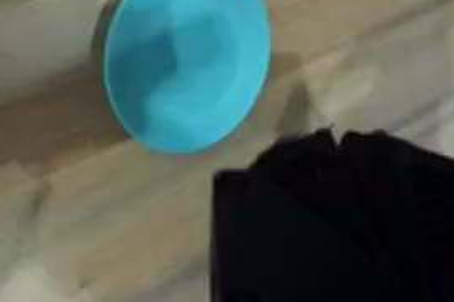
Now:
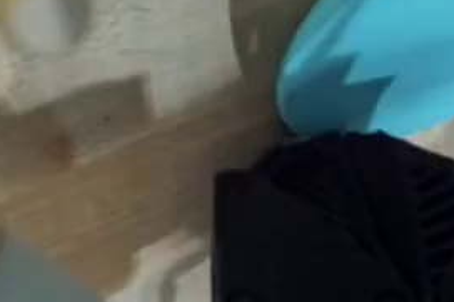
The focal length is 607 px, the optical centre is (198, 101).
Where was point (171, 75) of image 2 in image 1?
[16, 67]
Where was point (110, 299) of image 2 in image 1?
[0, 206]
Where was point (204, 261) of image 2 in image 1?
[63, 190]
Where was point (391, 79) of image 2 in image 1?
[166, 71]
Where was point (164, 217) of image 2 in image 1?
[28, 155]
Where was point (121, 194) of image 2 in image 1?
out of view
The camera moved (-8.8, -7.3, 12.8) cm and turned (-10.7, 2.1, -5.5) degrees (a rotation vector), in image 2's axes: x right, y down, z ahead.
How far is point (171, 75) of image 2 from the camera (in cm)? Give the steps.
In image 1: (16, 67)
Lens distortion: small
Without the rotation = (16, 67) rotated by (10.7, -2.1, 5.5) degrees = (-5, -70)
Shift in x = -5 − 171 = -176 px
Pixels from centre = -5 − 198 = -203 px
Depth = (focal length × move right − pixels from centre × move ahead) ÷ shift = (607 × (-8.8) − (-203) × 12.8) ÷ (-176) = (-5341.6 − (-2598.4)) ÷ (-176) = -2743.2 ÷ (-176) = 15.6 cm
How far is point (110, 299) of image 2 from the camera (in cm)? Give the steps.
In image 1: (0, 206)
Lens distortion: small
Without the rotation = (0, 206) rotated by (10.7, -2.1, 5.5) degrees = (-26, 72)
Shift in y = 72 − 299 = -227 px
Pixels from centre = 72 − 101 = -29 px
Depth = (focal length × move down − pixels from centre × move ahead) ÷ shift = (607 × (-7.3) − (-29) × 12.8) ÷ (-227) = (-4431.1 − (-371.2)) ÷ (-227) = -4059.9 ÷ (-227) = 17.9 cm
